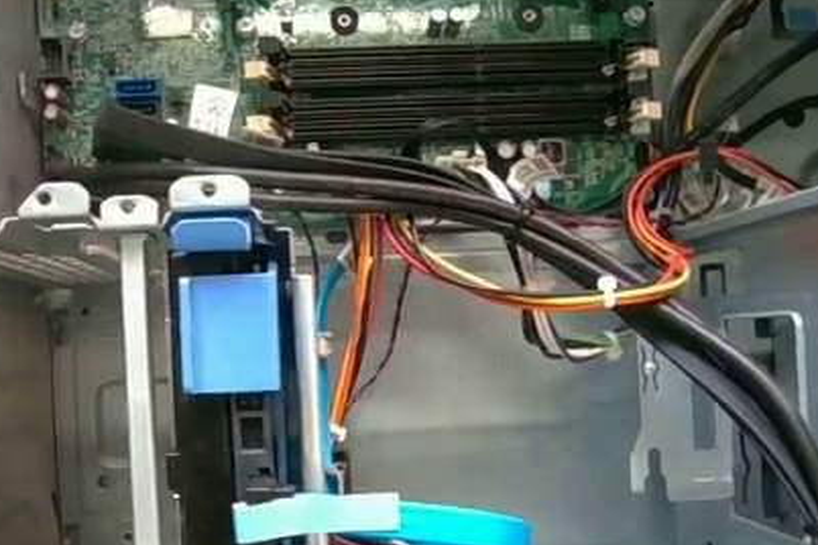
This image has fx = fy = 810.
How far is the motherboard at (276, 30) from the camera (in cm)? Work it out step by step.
Real size ≈ 24.4 cm
Edges: (41, 30), (650, 30)
Size in the image = 650 - 41 = 609 px
Distance from the camera = focal length × real size / size in the image = 810 × 24.4 / 609 = 32.5 cm
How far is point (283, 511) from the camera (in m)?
0.171
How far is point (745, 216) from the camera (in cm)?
25.7
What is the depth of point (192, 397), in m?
0.182
